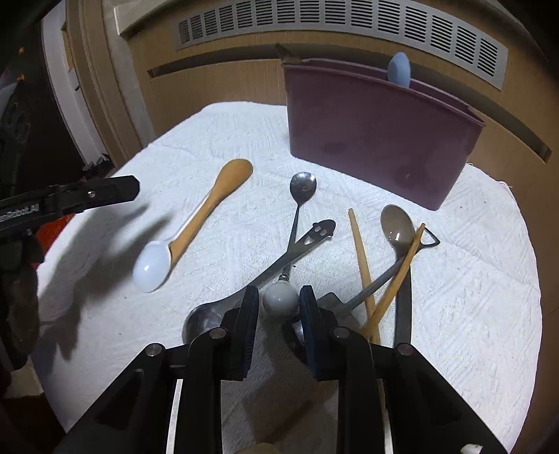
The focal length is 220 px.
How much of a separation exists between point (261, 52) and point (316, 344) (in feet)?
1.351

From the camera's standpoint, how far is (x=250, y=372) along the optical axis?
4.27 inches

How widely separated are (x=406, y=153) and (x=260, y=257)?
5.95 inches

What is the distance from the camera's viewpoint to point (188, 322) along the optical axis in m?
0.127

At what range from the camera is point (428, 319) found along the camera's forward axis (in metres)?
0.116

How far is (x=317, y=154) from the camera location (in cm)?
21.0

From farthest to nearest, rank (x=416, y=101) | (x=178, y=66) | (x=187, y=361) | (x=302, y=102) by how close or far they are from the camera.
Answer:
(x=178, y=66) > (x=302, y=102) > (x=416, y=101) > (x=187, y=361)

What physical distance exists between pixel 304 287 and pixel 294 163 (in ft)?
0.498

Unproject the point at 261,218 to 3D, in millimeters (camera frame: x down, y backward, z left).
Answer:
(-15, -178, 14)

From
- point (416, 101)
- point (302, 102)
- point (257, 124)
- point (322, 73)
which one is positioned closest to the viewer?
point (416, 101)

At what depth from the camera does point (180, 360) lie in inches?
2.57

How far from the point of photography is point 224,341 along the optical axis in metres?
0.075

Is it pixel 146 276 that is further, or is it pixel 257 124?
pixel 257 124

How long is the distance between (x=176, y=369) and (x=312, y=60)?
289 mm

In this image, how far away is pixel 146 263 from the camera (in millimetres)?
147

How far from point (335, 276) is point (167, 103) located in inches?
22.85

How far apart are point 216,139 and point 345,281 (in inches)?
9.78

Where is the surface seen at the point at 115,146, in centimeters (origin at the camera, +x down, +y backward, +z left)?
(-26.6, -45.4, 47.8)

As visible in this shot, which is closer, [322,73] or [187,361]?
[187,361]

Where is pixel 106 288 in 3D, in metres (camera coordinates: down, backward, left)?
(0.046, -0.142, 0.152)

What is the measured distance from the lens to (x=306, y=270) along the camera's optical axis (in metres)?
0.147

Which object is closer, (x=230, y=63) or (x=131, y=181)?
(x=131, y=181)

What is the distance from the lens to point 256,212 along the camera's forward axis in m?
0.182
